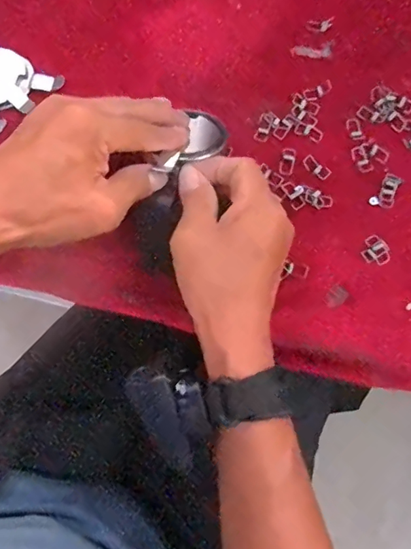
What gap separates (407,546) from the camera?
0.999 metres

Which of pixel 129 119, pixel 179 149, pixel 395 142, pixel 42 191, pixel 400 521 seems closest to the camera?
pixel 42 191

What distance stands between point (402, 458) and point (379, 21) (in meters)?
1.002

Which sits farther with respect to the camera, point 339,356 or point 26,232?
point 339,356

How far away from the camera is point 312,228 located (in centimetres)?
37.5

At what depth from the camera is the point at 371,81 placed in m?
0.395

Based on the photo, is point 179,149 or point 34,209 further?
point 179,149

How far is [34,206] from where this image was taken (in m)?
0.270

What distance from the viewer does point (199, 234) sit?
0.304m

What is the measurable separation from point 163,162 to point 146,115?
35mm

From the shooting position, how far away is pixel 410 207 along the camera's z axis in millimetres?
375

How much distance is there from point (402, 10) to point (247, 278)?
0.313m

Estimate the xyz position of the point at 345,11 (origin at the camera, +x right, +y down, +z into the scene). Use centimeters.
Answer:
(12.5, -23.3, 40.6)

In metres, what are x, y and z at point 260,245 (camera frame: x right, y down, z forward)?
(0.034, -0.018, 0.293)

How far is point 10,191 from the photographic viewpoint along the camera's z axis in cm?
26.8

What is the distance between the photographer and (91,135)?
0.912ft

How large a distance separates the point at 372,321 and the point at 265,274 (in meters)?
0.118

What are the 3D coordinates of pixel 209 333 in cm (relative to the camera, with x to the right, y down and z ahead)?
(0.3, 3.6, 29.2)

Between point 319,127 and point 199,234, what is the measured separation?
0.162m

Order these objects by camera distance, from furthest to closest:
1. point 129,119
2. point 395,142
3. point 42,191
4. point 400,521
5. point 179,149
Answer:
point 400,521 > point 395,142 > point 179,149 > point 129,119 > point 42,191

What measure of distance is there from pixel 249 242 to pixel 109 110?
0.395ft

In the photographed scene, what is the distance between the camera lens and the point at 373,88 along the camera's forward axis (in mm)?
390
